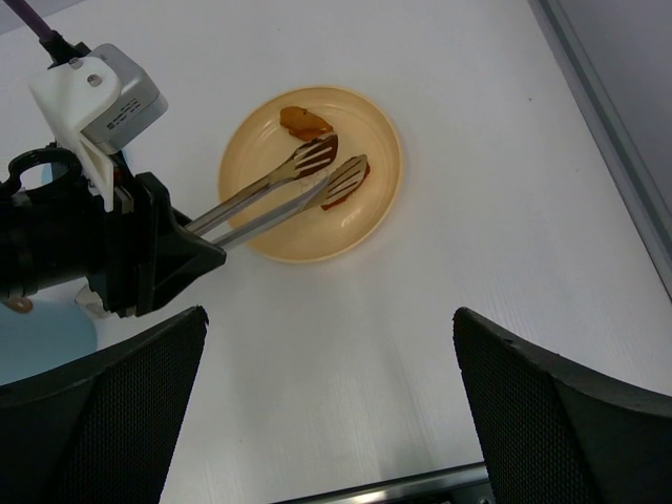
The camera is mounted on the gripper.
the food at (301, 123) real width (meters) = 0.030
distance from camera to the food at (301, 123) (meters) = 0.453
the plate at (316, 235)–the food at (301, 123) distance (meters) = 0.128
